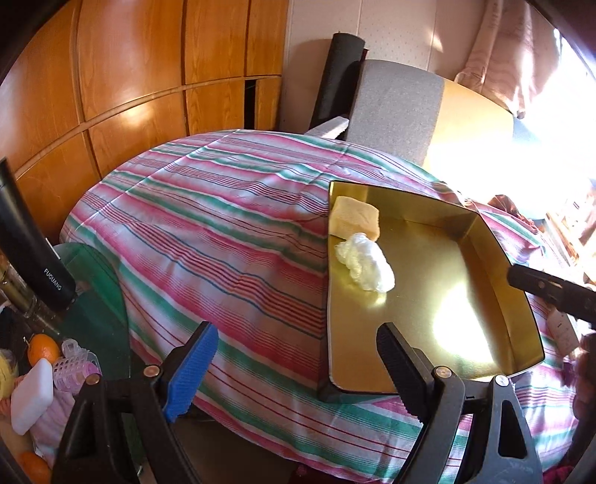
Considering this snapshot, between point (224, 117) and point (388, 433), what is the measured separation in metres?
1.123

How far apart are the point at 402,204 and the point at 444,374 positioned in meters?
0.311

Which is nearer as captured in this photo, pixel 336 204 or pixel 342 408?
pixel 342 408

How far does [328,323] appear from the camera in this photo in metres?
0.158

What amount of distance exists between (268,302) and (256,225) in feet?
0.411

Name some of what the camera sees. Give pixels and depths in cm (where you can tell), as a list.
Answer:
- white bar (32, 395)
- tall matte black flask (30, 246)
- striped cloth (224, 238): 28.8 cm
- pink ridged roller (76, 374)

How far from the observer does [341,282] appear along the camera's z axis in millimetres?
250

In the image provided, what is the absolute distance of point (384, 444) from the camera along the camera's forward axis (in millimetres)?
135

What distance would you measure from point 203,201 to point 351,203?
0.752 feet

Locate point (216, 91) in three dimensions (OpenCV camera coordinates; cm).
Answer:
(-32.9, -69.5, 70.9)

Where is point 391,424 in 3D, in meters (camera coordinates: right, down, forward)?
(0.082, 0.142, 0.147)

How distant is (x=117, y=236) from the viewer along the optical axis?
0.266 metres

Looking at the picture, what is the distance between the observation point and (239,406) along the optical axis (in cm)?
15.8

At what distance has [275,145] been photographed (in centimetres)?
51.7

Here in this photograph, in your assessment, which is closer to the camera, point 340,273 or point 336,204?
point 340,273

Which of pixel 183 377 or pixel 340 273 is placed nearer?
pixel 183 377

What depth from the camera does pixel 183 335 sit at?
0.631 ft

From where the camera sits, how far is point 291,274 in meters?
0.255
